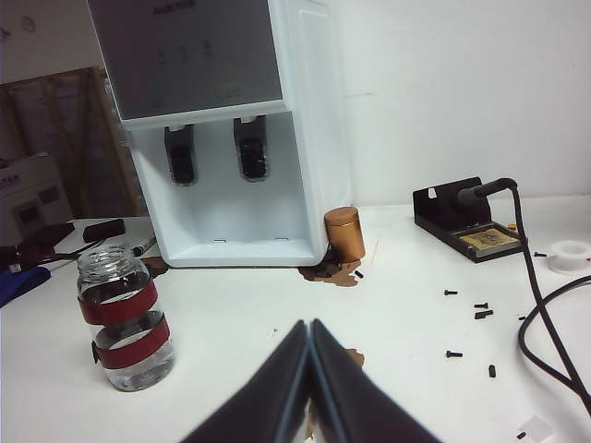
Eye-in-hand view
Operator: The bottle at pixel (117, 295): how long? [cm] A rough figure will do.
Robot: 14 centimetres
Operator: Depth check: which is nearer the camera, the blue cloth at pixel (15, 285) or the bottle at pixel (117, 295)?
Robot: the bottle
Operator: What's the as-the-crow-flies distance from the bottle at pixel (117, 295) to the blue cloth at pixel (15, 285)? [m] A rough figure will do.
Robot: 0.38 metres
